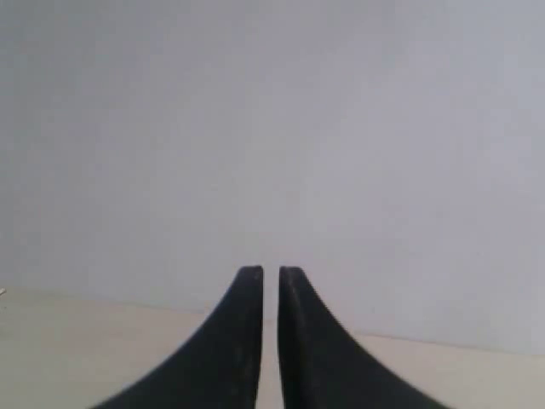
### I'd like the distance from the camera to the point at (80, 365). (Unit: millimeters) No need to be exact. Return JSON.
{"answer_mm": 521}

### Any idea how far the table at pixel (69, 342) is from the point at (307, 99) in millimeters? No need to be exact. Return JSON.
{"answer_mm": 471}

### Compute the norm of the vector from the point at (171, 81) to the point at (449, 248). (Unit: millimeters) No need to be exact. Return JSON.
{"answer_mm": 499}

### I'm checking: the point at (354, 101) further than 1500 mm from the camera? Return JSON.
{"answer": false}

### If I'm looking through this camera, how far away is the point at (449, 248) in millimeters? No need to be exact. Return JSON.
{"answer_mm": 670}

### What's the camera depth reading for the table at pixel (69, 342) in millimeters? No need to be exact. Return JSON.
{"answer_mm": 570}

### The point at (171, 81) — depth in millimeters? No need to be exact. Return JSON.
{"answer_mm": 611}

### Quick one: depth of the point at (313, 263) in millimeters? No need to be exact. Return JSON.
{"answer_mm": 683}

